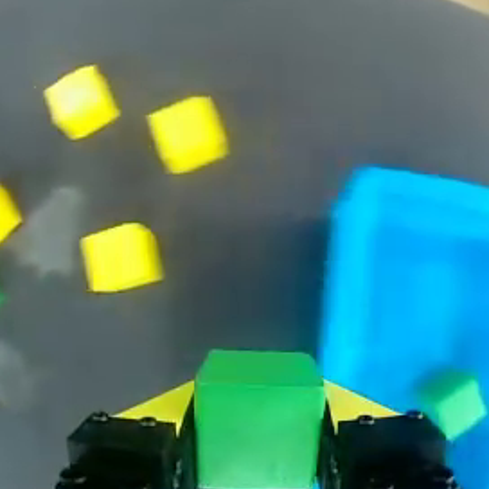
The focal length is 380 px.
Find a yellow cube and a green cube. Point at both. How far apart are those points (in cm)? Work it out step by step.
Yellow cube: at (189, 133), depth ≈ 19.4 cm
Green cube: at (261, 400), depth ≈ 9.4 cm
Gap across the image ≈ 10.9 cm
Depth gap = 19.4 − 9.4 = 10.0 cm
Straight-line distance = √(gap across the image² + depth gap²) = √(10.9² + 10.0²) = 14.8 cm
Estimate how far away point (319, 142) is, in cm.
22.8
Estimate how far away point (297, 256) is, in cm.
21.9
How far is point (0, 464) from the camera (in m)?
0.19
